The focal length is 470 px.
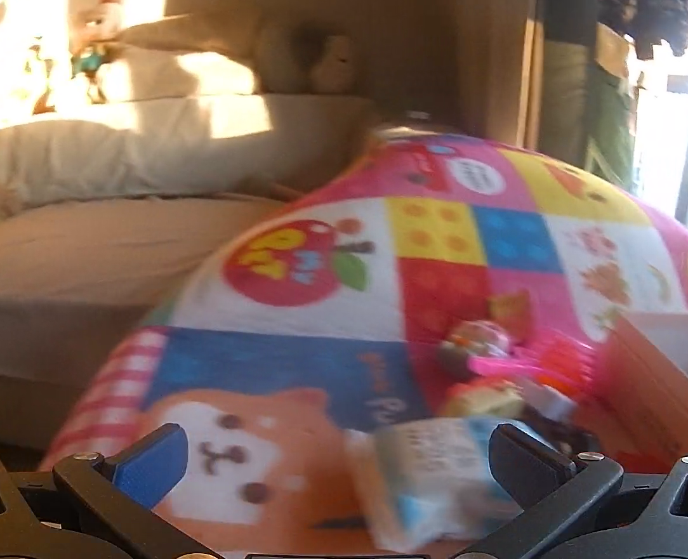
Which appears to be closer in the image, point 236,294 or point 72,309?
point 236,294

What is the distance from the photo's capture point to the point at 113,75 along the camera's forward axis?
113.0 centimetres

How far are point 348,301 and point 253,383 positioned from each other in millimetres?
122

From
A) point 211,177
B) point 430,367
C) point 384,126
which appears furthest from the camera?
point 211,177

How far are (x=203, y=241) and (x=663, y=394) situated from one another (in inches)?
30.03

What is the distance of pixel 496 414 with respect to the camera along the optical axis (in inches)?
10.42

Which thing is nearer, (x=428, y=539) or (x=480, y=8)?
(x=428, y=539)

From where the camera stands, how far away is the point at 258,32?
3.937ft

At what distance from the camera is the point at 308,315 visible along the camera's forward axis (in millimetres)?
400

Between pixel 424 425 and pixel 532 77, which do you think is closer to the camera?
pixel 424 425

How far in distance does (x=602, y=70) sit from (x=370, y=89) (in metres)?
0.802

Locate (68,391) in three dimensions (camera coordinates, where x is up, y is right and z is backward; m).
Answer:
(-0.189, -0.482, -0.716)

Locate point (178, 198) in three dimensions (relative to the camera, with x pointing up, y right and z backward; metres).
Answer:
(0.212, -0.423, -1.158)

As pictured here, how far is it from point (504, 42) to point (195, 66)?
2.573ft

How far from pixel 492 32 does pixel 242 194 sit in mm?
719

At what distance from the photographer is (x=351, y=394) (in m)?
0.329

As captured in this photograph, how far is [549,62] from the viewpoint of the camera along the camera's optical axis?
41.37 inches

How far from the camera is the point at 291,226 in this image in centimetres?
49.0

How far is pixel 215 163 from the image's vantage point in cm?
117.8

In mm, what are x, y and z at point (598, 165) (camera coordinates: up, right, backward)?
(401, 866, -1426)

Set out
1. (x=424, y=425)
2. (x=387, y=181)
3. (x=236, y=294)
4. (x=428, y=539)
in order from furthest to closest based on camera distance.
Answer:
(x=387, y=181), (x=236, y=294), (x=424, y=425), (x=428, y=539)

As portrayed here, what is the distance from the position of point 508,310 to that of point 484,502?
0.220m

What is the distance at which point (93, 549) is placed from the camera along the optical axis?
55 mm
